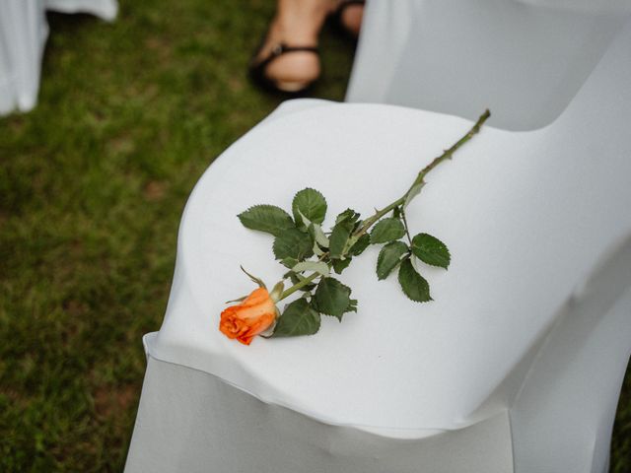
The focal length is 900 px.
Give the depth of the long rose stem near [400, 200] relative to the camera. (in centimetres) 82.5 centimetres
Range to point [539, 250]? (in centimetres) 80.1 centimetres
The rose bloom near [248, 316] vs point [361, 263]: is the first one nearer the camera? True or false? true
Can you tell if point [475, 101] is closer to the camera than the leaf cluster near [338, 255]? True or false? false
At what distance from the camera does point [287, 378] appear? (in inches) 29.8 inches
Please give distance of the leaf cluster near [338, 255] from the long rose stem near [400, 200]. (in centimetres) 9.2 centimetres
